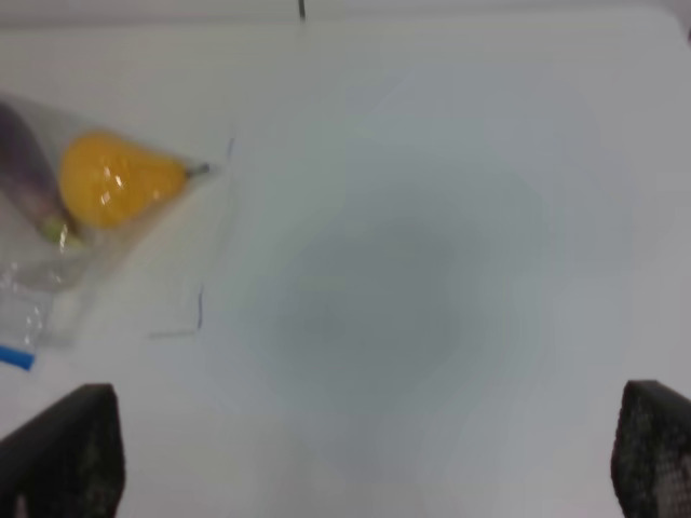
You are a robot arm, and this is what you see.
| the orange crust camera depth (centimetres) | No orange crust in this image |
| pixel (x=544, y=132) camera depth (centimetres) | 55.9 |
| distance camera to pixel (x=322, y=288) (centimetres) | 46.8 |
